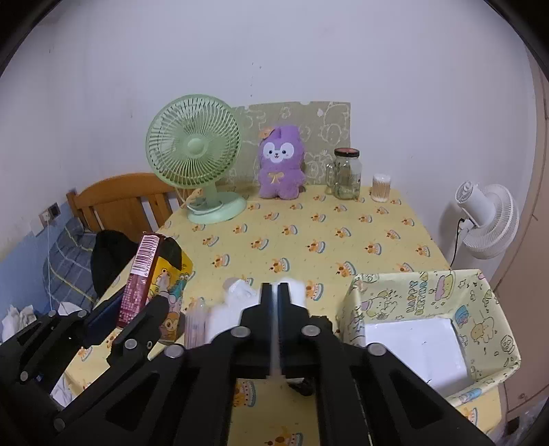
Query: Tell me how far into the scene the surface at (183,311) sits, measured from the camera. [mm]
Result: 306mm
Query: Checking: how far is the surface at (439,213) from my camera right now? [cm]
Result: 66cm
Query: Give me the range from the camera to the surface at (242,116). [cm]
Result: 59cm
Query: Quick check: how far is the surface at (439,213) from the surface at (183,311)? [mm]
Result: 915mm
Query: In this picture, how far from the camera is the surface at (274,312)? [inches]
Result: 4in
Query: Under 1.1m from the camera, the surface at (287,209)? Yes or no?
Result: yes
